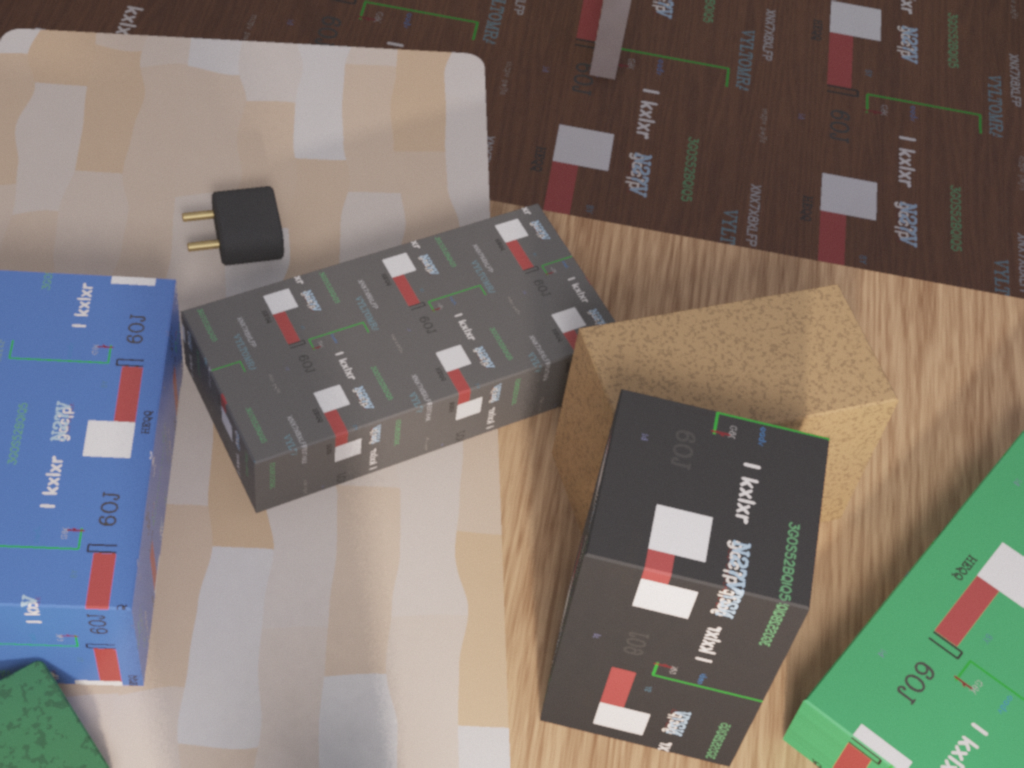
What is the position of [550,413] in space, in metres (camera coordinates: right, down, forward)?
(0.018, 0.013, 0.762)

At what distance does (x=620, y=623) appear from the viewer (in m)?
0.596

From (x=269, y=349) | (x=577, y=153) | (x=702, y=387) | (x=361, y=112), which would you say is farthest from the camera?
(x=577, y=153)

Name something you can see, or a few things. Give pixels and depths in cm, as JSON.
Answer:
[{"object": "plug", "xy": [242, 226], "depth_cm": 78.0}]

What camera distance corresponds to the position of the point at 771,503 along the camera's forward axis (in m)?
0.586

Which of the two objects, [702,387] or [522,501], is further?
[522,501]

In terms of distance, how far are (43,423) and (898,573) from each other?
0.367 metres

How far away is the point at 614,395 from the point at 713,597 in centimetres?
11.4

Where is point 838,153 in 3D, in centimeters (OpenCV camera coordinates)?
(39.7, -28.1, 202.8)

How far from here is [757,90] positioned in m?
2.080

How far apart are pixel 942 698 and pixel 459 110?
39.6cm

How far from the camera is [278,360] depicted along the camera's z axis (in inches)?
28.08

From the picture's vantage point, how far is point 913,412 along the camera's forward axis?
0.784 m

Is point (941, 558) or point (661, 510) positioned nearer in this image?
point (661, 510)

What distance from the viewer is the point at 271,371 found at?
0.709 m

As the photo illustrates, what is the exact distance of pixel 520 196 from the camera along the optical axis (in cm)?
192.9

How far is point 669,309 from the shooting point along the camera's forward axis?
0.806 meters

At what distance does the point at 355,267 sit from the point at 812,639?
0.258 meters
